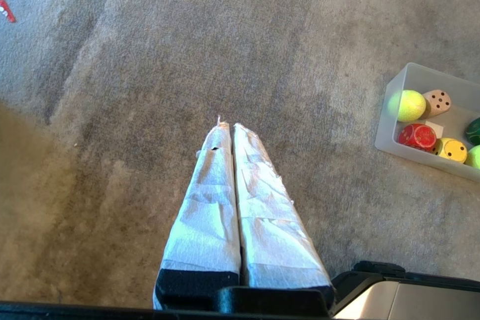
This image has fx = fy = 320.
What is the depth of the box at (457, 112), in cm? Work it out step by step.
Real size ≈ 19.1 cm
Opposite edges: (440, 169), (468, 81)
Apparent size = sqrt((468 - 440)^2 + (169 - 81)^2) = 92 px
Depth = focal length * real size / apparent size = 320 * 19.1 / 92 = 66.4 cm
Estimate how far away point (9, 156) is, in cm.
64.2
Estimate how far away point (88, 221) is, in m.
0.622
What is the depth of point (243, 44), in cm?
71.7
